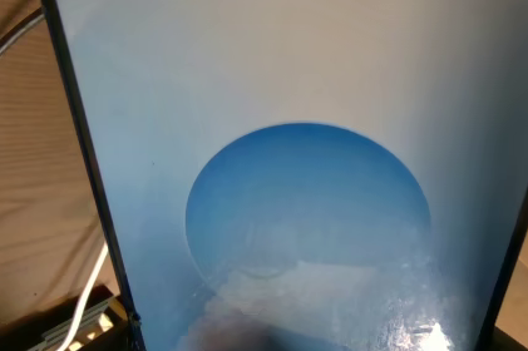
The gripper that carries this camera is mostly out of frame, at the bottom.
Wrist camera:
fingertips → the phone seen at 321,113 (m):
0.057
